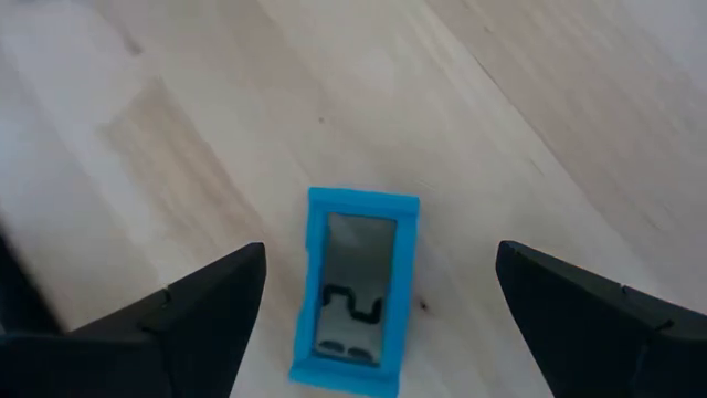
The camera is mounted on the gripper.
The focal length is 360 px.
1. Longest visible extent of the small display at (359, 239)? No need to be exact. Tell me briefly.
I'd say 0.05 meters.
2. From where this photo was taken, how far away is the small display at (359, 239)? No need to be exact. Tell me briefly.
Close to 0.12 meters.
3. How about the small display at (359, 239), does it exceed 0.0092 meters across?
yes
